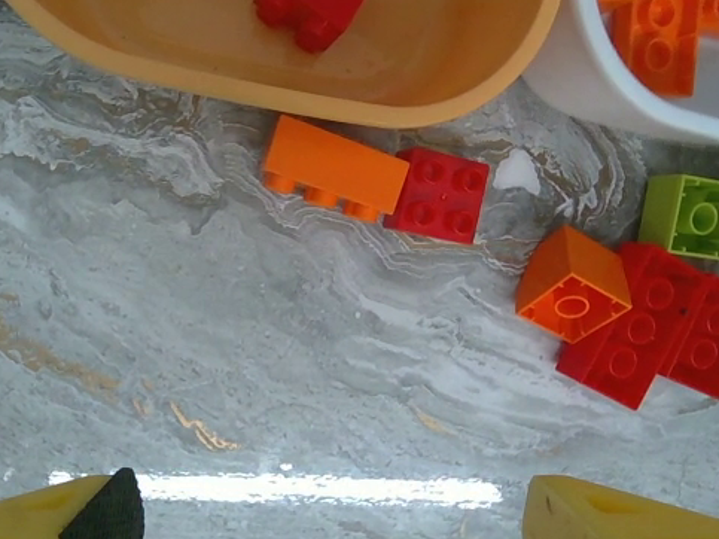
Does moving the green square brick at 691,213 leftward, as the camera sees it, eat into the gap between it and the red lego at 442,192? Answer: yes
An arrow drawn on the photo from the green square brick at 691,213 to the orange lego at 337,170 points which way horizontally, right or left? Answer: left
